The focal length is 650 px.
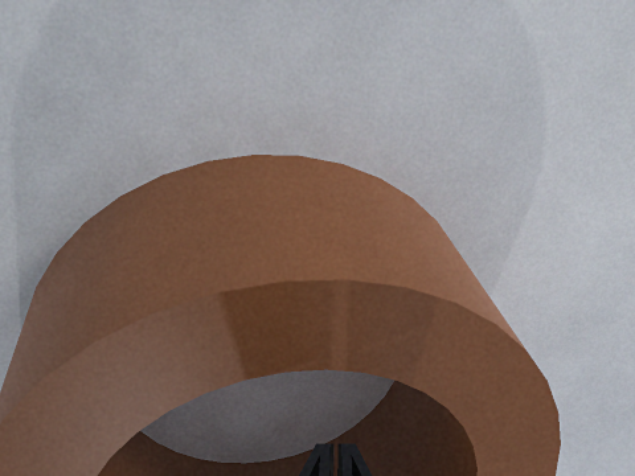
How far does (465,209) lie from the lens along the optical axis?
153mm

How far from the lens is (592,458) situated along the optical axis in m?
0.212

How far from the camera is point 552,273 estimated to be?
6.61 inches

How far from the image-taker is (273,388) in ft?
0.560

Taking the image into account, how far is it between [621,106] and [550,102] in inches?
0.72

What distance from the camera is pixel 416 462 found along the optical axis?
0.157 metres

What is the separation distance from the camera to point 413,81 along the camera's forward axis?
0.135m

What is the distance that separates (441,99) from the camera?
138 millimetres

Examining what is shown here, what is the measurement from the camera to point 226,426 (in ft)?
0.572

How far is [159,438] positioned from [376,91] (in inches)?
4.18

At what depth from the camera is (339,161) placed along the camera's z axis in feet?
0.462

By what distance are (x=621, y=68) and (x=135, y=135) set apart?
4.18 inches

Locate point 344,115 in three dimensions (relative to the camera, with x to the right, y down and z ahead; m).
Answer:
(0.006, -0.026, 0.136)

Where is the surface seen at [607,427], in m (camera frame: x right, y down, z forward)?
(0.094, 0.062, 0.205)

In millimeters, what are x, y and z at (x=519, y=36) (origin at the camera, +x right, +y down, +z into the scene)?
(42, -42, 133)
